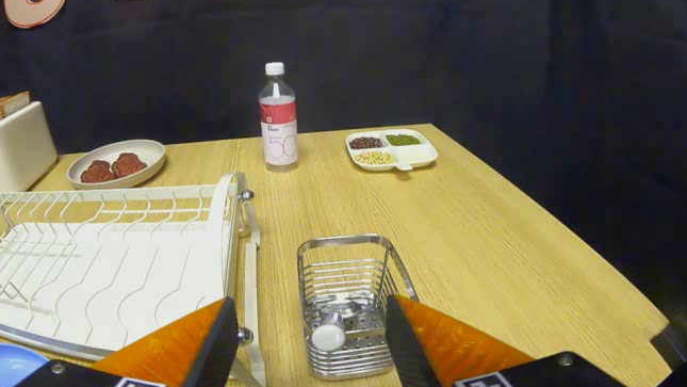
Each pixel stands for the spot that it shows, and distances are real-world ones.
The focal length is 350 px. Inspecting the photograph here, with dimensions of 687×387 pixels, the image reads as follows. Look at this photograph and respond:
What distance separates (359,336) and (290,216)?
230mm

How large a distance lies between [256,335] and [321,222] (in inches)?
7.65

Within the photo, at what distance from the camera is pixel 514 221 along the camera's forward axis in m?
0.42

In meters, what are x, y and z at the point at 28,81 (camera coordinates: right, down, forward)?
(-0.784, -0.300, 0.558)

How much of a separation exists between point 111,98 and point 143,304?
0.62 m

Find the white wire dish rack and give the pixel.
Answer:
[85, 264]

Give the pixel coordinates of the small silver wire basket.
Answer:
[352,296]

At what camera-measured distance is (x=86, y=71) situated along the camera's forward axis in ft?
1.93

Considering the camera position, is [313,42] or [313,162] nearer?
[313,162]

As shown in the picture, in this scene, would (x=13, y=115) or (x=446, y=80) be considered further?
(x=446, y=80)

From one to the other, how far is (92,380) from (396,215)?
397 millimetres

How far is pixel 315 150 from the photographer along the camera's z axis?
639 millimetres

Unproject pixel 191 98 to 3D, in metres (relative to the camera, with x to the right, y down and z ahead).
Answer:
(-0.328, -0.232, 0.677)

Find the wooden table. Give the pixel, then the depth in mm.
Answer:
[501, 254], 360 mm

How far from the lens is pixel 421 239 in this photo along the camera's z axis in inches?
15.40

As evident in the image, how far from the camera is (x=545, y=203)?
33.58 inches

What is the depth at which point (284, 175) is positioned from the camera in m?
0.54

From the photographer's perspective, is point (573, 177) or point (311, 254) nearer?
point (311, 254)

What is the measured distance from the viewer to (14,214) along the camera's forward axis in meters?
0.35

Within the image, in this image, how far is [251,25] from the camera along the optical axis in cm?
61.6

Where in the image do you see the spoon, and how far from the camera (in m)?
(328, 337), 0.224 m
